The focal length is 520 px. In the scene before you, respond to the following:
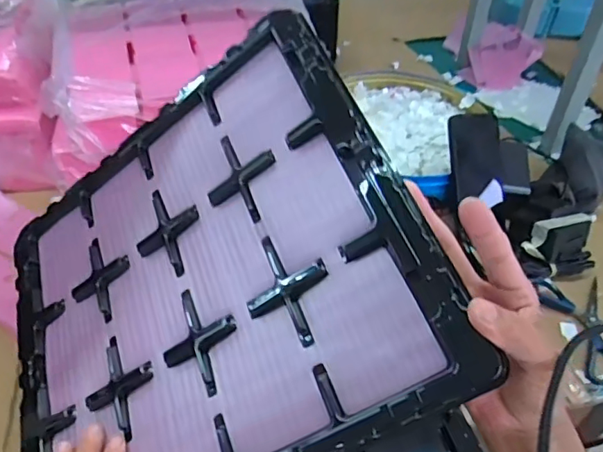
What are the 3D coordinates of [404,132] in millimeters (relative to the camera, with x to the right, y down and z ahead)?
(157, -141, 806)

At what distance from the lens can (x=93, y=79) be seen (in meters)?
0.616

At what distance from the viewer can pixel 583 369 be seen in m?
0.575

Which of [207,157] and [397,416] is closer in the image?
[397,416]

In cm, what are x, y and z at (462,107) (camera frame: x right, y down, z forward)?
(26.2, -19.0, 86.3)

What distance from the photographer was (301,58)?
0.418 metres

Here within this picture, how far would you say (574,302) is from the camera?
645 mm

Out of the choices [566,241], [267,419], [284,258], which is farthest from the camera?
[566,241]

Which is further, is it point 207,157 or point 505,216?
point 505,216

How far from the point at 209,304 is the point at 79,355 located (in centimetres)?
13.7

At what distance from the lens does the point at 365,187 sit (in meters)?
0.365

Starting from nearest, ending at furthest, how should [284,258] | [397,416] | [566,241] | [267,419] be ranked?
[397,416], [267,419], [284,258], [566,241]

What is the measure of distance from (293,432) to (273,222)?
0.151m

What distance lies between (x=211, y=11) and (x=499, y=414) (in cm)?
67.7

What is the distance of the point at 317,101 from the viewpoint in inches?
15.84

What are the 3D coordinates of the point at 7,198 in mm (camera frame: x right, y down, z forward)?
(-432, -40, 761)

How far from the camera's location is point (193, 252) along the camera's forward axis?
0.427m

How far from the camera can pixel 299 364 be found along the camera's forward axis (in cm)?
35.2

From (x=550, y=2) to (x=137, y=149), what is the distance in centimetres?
101.4

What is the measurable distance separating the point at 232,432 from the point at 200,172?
21.4cm

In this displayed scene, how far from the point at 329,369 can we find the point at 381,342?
39 mm

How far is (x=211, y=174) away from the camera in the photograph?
0.441 metres

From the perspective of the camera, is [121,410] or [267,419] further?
[121,410]
